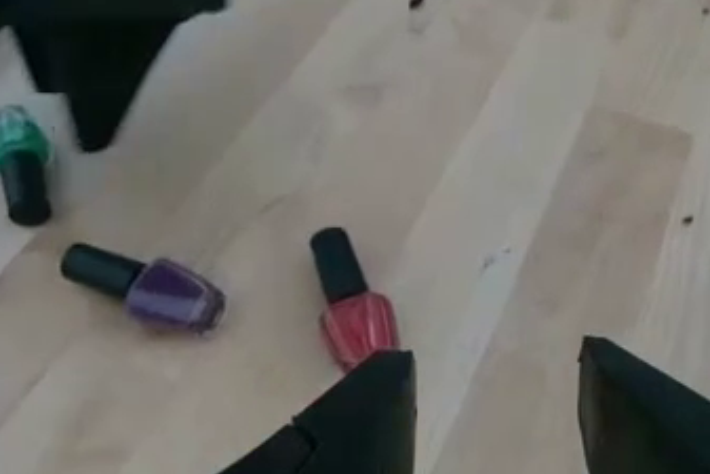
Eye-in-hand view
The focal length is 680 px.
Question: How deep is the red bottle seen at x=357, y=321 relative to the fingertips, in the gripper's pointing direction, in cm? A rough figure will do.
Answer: 11 cm

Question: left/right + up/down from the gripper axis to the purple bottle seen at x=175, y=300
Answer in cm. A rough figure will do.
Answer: 10 cm left, 5 cm down

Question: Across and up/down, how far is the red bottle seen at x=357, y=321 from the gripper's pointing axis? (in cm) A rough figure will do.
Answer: 4 cm left, 5 cm down

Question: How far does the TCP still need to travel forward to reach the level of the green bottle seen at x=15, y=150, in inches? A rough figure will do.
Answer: 7 in

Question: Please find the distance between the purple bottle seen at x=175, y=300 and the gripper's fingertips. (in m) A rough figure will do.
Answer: 0.16 m

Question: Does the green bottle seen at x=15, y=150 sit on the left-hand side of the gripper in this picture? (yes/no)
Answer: yes

